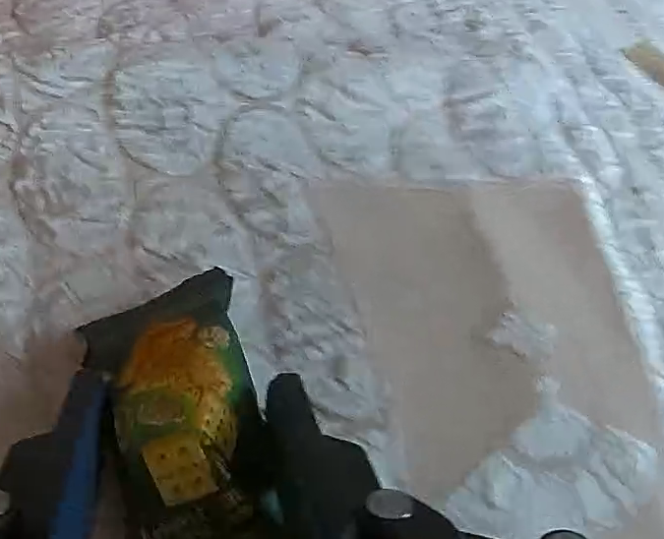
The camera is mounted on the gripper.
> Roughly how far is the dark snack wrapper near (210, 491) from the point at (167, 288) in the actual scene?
5.7 centimetres
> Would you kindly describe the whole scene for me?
A dark gripper is at the bottom of the view, with a dark, colourfully printed packet between its fingers. Below it is a pale quilted surface with a pattern of circles, and a flat beige rectangle lies on the right. A small tan object is partly visible at the top right edge.
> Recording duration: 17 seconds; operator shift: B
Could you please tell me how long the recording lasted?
The recording lasted 17 seconds.
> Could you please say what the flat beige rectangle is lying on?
A pale quilted surface
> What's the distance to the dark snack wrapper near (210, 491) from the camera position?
9.9 centimetres
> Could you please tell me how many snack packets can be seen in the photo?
There is one snack packet in the photo.
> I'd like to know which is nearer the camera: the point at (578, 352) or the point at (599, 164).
the point at (578, 352)
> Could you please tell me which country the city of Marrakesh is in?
Morocco
